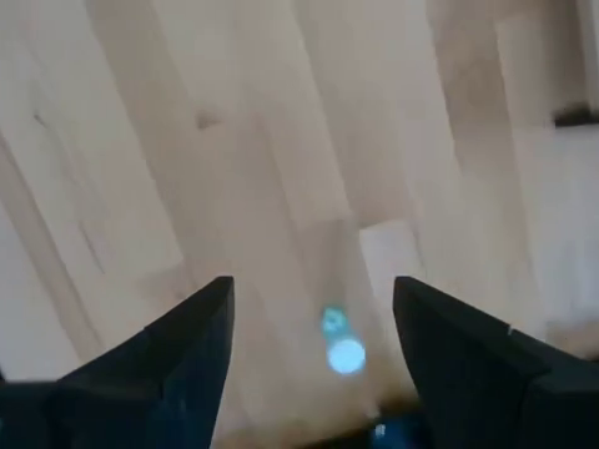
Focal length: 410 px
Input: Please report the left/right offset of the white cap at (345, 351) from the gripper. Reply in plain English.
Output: In the left-right direction, the white cap at (345, 351) is displaced from the claw by 1.7 inches to the right.
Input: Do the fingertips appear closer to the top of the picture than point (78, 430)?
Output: Yes.
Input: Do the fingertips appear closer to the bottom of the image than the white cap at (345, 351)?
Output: No.
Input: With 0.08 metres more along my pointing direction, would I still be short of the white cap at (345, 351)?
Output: Yes.
